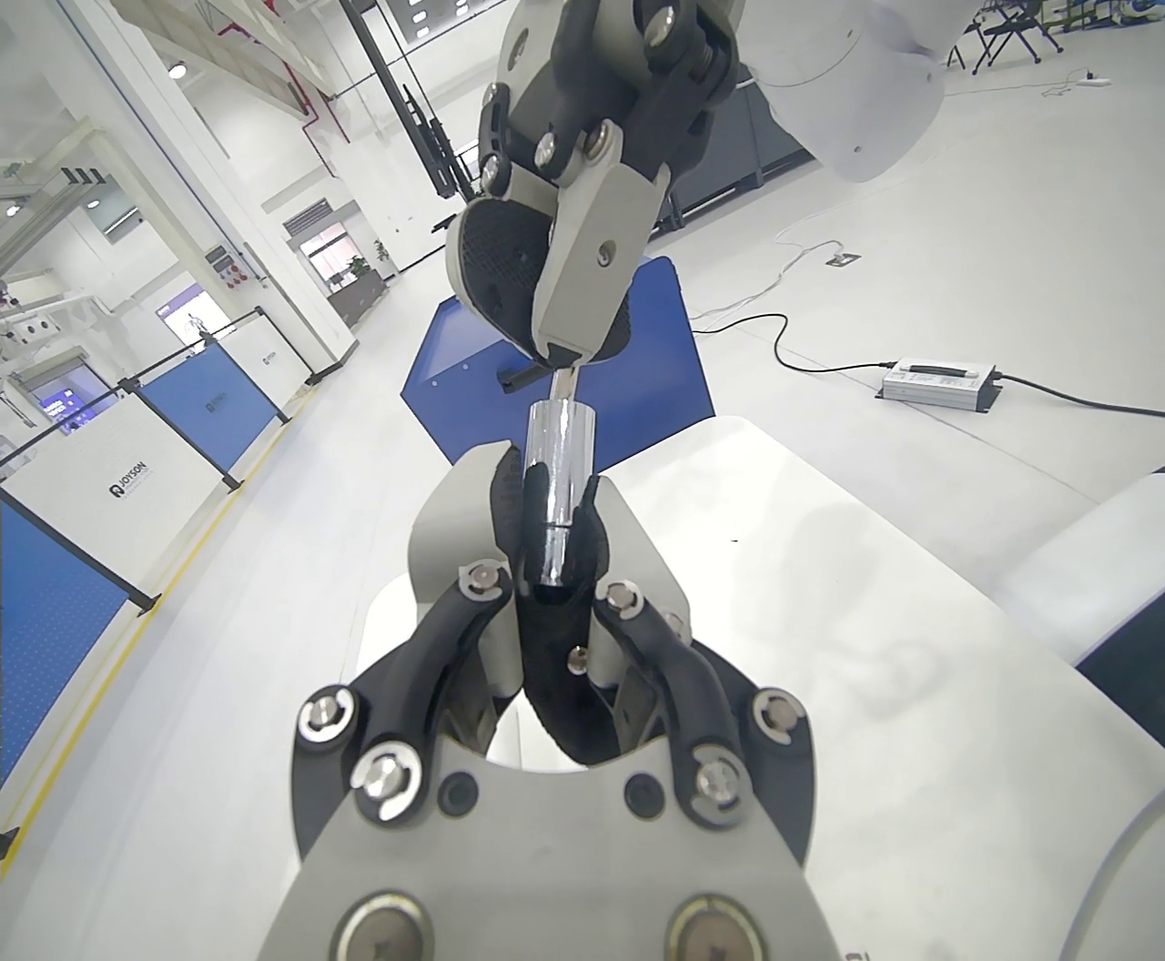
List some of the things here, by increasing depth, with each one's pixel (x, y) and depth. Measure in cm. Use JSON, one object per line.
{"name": "blue partition panel", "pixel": [655, 389], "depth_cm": 63.5}
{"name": "silver power adapter", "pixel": [968, 386], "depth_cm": 112.7}
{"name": "white partition panel", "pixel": [122, 487], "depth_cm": 283.7}
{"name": "blue partition panel", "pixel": [207, 397], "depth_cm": 393.9}
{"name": "white partition panel", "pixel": [265, 356], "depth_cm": 505.5}

